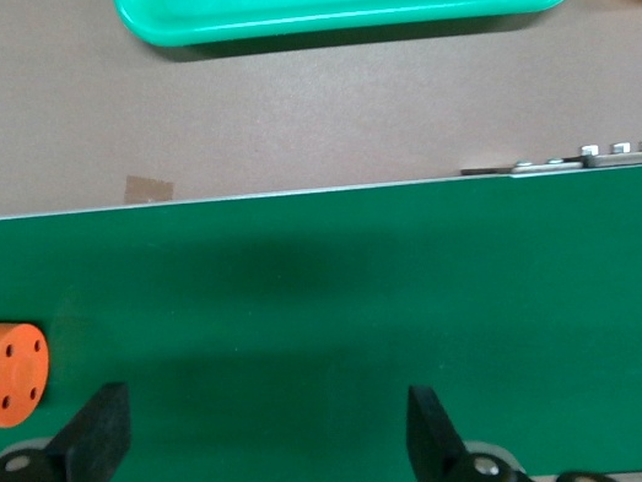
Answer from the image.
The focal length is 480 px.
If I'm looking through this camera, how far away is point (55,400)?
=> 9.0 in
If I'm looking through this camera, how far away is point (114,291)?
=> 8.7 in
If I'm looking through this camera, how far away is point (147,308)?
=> 8.8 in
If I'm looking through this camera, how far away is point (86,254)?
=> 8.6 in
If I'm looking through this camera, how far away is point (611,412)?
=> 9.2 in
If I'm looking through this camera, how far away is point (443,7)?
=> 9.8 in
